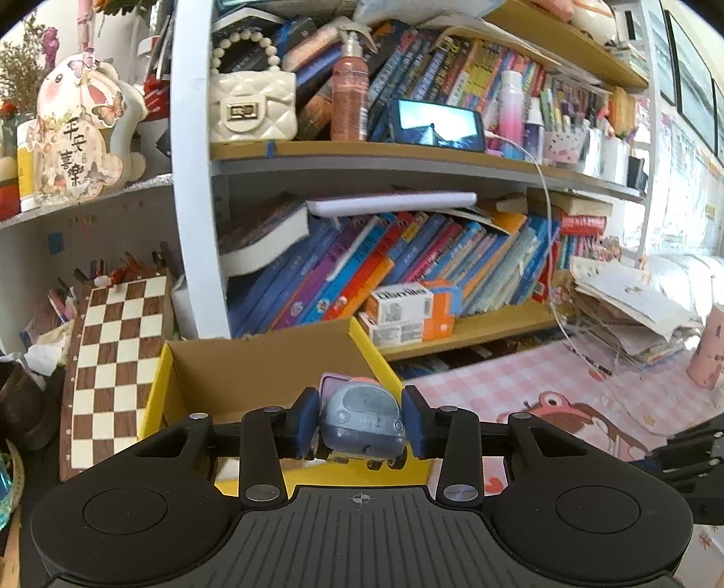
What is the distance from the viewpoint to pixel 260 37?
0.284 meters

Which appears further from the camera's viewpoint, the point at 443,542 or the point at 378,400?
the point at 378,400

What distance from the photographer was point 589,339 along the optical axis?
601 mm

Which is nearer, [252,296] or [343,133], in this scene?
[343,133]

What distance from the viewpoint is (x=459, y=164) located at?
0.519 metres

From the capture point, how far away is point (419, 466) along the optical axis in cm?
25.3

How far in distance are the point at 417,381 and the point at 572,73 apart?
670 mm

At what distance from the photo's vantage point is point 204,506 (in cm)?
5.3

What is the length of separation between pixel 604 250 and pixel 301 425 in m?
0.848

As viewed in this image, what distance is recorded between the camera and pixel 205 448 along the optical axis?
0.077 meters

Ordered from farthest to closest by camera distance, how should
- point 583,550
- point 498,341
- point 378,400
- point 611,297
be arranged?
point 498,341 → point 611,297 → point 378,400 → point 583,550

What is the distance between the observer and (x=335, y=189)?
617 millimetres

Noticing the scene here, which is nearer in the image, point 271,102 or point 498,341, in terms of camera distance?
point 271,102

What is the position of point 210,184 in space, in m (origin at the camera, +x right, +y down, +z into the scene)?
(-0.157, -0.132, 0.305)

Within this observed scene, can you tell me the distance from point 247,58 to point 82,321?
393mm

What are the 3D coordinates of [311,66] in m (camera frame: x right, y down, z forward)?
(-0.066, -0.312, 0.342)

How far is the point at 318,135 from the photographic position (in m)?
0.396

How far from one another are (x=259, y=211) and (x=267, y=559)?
0.544 m

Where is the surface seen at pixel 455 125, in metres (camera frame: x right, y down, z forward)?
(0.136, -0.274, 0.427)

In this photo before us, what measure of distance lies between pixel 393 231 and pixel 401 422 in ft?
1.329

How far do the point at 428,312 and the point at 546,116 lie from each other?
42.2 cm

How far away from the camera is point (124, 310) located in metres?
0.360

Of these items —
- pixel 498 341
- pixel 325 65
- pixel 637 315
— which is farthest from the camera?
pixel 498 341
